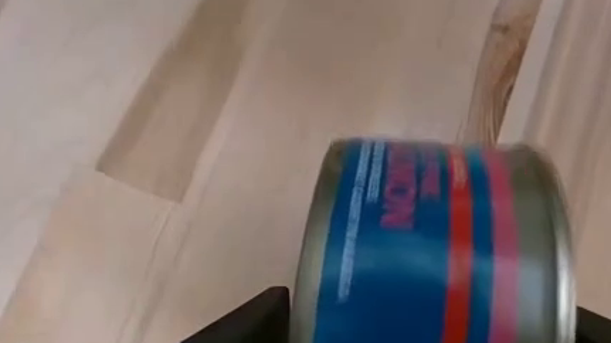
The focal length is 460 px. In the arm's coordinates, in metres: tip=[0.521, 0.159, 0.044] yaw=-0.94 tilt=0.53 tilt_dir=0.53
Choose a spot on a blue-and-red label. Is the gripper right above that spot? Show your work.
Blue-and-red label: at (433, 309)
Going straight down, the gripper lands at: (408, 304)
Error right in the picture ~ -0.001 m
Error up in the picture ~ -0.002 m
Picture right, in the arm's axes = (cos(yaw), sin(yaw)) = (cos(-0.94), sin(-0.94)) = (0.590, -0.808)
Picture up, in the arm's axes = (-sin(yaw), cos(yaw)) = (0.808, 0.590)
Move = error right * picture right + error up * picture up = -0.001 * (0.590, -0.808) + (-0.002) * (0.808, 0.590) = (-0.002, 0.000) m
Target = tip + move = (0.521, 0.159) + (-0.002, 0.000) = (0.519, 0.159) m
Length of the move = sqrt((-0.002)**2 + 0.000**2) = 0.002 m
Lined up (within 0.02 m)? 0.002 < 0.02, so yes
